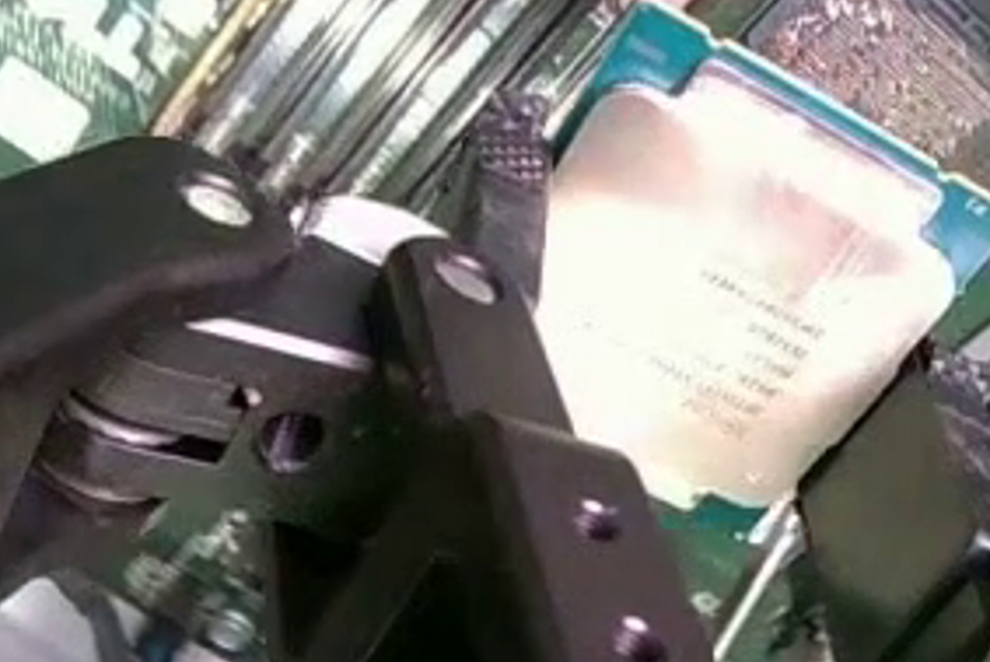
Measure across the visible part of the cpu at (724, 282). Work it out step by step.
Real size ≈ 4.2 cm
Endpoints: (552, 174), (884, 382)
Size in the image = √((884 − 552)² + (382 − 174)²) = 392 px
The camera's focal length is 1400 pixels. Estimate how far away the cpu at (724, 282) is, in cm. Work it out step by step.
Depth = focal length × real size / size in the image = 1400 × 4.2 / 392 = 15.0 cm
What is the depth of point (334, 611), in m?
0.10
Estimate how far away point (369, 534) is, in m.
0.11
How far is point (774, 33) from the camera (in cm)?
18.3
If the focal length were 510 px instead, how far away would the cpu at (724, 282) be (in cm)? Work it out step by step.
Depth = focal length × real size / size in the image = 510 × 4.2 / 392 = 5.5 cm
